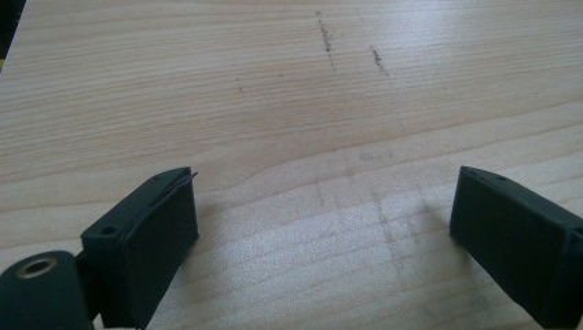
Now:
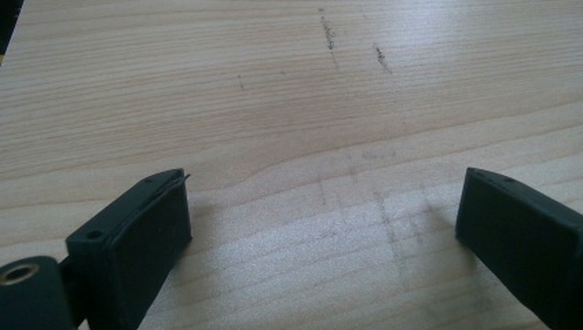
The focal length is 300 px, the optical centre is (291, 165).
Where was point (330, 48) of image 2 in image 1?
[327, 51]
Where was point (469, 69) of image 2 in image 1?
[465, 71]
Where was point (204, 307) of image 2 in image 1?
[203, 307]
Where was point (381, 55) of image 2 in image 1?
[378, 58]
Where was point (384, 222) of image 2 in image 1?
[381, 222]
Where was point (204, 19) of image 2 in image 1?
[202, 23]
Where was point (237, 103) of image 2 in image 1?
[235, 106]
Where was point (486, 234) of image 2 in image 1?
[481, 233]
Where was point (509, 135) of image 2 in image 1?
[505, 136]
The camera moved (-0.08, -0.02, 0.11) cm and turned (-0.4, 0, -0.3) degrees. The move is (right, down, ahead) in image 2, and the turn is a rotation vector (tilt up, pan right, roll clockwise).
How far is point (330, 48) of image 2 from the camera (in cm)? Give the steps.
In image 1: (327, 51)
Lens distortion: small
With the camera's turn undone = (327, 51) rotated by (0.4, 0, 0.3) degrees = (328, 49)
Parallax in x = 328 − 330 = -2 px, too small to triangulate
Depth ≈ 13.9 cm
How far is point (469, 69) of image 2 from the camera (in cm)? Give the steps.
In image 1: (465, 71)
Lens distortion: small
With the camera's turn undone = (465, 71) rotated by (0.4, 0, 0.3) degrees = (466, 70)
Parallax in x = 466 − 469 = -3 px, too small to triangulate
Depth ≈ 13.3 cm
